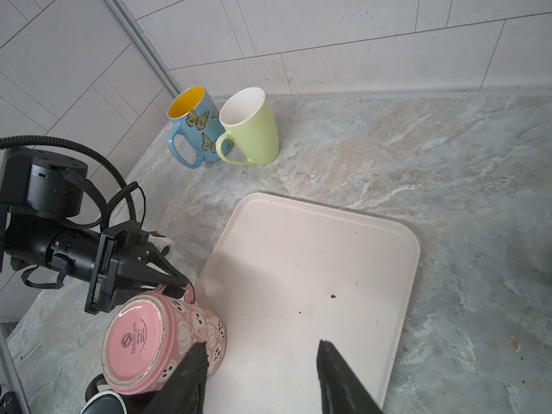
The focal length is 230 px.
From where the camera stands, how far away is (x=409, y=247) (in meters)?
0.283

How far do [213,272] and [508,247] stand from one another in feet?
1.187

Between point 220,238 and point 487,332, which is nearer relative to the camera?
point 487,332

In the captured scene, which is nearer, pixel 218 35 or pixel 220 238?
pixel 220 238

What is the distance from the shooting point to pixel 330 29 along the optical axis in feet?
1.387

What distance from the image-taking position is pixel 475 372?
0.214 meters

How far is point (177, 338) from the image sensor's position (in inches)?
8.14

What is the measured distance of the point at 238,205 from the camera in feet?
1.318

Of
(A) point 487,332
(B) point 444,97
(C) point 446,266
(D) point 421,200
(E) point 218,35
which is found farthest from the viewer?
(E) point 218,35

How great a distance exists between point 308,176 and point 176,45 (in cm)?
50.9

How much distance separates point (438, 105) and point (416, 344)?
0.324 meters

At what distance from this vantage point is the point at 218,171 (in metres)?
0.491

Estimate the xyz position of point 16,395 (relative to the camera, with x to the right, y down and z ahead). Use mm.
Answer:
(-475, 320, 366)

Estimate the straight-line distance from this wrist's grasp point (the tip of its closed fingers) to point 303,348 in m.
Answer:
0.204

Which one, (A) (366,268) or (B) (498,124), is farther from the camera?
(B) (498,124)

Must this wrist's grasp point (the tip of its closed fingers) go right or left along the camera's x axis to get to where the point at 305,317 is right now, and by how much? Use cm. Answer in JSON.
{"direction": "right", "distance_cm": 4.3}

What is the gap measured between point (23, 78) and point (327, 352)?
75.0 centimetres

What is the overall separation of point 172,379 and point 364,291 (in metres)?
0.254

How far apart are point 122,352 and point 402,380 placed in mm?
272

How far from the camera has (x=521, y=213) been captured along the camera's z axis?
0.270 m

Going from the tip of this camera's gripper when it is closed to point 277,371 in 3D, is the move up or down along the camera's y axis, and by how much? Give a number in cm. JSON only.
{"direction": "down", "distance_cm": 12.4}

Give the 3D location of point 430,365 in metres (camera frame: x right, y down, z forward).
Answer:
(0.149, 0.143, 0.225)

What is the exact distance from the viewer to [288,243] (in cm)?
34.3

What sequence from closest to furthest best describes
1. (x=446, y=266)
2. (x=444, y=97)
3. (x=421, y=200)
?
1. (x=446, y=266)
2. (x=421, y=200)
3. (x=444, y=97)

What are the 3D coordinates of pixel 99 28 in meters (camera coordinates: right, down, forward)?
(-0.434, -0.407, 0.568)

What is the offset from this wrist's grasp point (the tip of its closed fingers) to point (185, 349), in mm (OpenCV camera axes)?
(-82, 75, 124)

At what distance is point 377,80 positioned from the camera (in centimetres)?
45.3
